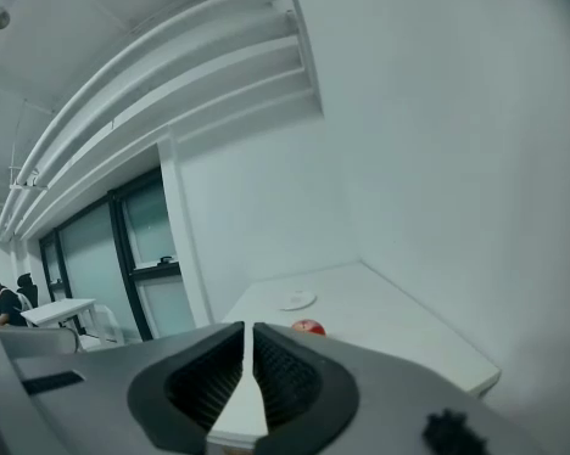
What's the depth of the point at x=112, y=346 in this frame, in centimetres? 133.7 cm.
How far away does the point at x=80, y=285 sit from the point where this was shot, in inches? 58.7 in.
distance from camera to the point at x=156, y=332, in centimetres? 143.5 cm.
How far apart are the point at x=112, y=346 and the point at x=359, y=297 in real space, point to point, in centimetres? 263.5 cm.
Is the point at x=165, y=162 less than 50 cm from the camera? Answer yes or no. No.
